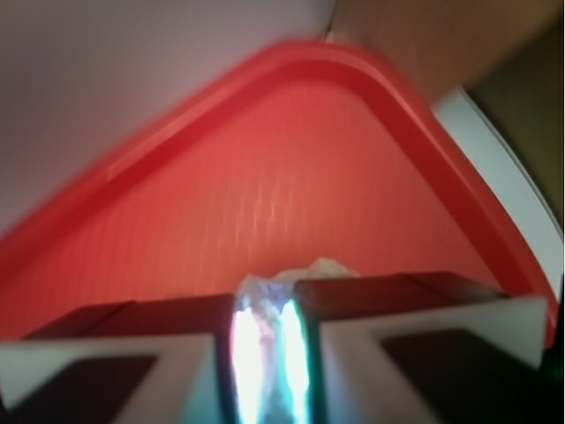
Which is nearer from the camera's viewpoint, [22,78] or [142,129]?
[22,78]

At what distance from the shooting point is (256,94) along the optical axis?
167 mm

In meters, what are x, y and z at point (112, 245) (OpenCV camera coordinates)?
(-0.091, 0.017, 0.166)

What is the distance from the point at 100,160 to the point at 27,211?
0.188 ft

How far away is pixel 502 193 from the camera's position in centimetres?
16.8

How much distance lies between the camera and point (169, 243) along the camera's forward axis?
0.166 m

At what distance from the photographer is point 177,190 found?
16.8cm

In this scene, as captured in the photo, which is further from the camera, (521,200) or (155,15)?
(521,200)

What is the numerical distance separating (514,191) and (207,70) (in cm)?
19.4

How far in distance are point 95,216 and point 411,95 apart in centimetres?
19.2

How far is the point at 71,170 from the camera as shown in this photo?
0.158 metres

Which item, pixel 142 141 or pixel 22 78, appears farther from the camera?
pixel 142 141

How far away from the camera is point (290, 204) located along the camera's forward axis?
16.7 cm

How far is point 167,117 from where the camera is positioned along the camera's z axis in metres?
0.161

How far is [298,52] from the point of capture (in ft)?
0.526

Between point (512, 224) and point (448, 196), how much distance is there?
3.6 cm

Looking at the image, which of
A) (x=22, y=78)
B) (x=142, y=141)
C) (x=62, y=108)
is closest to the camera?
(x=22, y=78)

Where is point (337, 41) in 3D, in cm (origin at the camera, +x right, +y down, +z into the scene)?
(4.2, -10.5, 17.0)

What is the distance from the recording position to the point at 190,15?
0.118 m

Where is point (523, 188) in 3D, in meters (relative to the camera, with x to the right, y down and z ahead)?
(0.158, -0.017, 0.167)

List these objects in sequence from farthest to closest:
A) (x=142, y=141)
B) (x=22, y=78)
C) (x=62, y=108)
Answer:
(x=142, y=141) → (x=62, y=108) → (x=22, y=78)

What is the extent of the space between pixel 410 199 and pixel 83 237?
0.192 meters

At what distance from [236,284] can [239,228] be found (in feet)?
0.104
